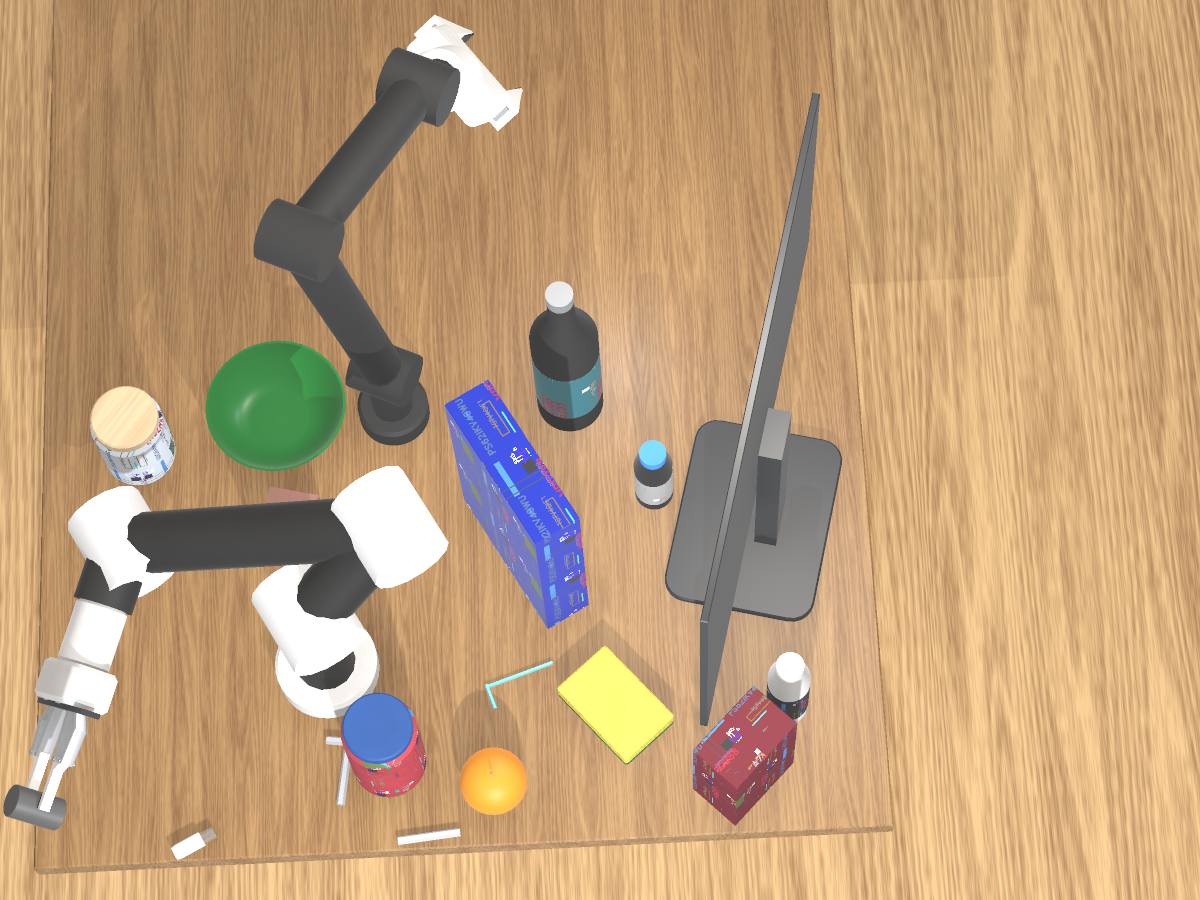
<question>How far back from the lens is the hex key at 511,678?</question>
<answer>The hex key at 511,678 is at a depth of 3.44 m.</answer>
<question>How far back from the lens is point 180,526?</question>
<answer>Point 180,526 is at a depth of 3.27 m.</answer>
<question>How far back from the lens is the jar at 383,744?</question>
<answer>The jar at 383,744 is at a depth of 3.27 m.</answer>
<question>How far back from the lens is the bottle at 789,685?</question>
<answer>The bottle at 789,685 is at a depth of 3.30 m.</answer>
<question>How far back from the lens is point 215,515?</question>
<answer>Point 215,515 is at a depth of 3.26 m.</answer>
